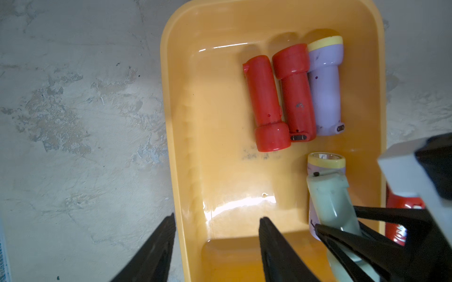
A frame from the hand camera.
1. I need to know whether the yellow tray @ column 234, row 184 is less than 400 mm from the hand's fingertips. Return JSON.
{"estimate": true}
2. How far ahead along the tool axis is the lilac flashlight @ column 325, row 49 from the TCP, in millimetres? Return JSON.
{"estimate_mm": 165}
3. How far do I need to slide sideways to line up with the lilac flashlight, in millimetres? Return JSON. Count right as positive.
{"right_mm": 136}
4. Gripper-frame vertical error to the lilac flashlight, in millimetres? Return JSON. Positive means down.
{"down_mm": -91}
